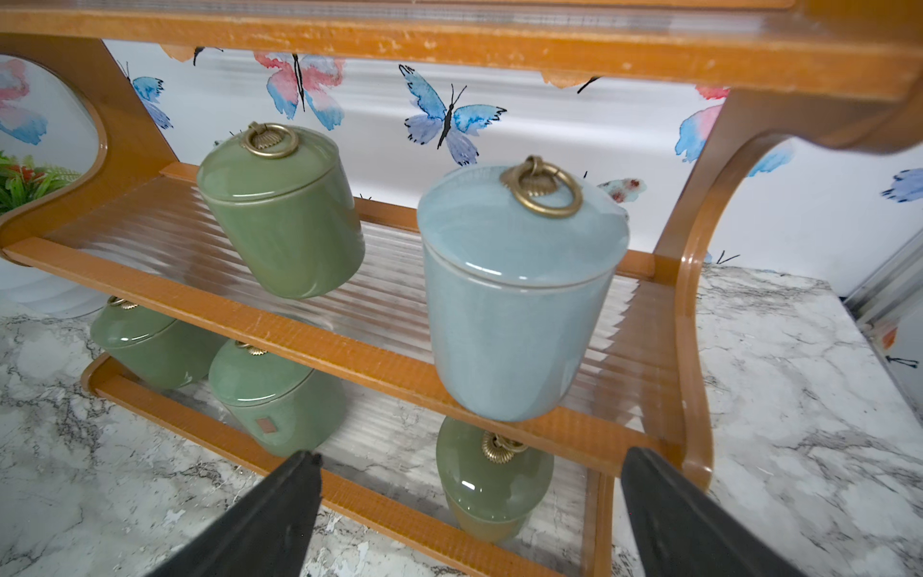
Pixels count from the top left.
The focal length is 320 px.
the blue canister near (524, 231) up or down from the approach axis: Up.
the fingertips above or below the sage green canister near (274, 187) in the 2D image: Below.
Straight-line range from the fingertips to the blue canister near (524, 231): 7.1 cm.
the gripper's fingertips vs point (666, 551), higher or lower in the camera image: Higher.
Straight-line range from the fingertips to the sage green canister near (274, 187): 15.0 cm.
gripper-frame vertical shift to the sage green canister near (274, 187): Up: 5.7 cm.
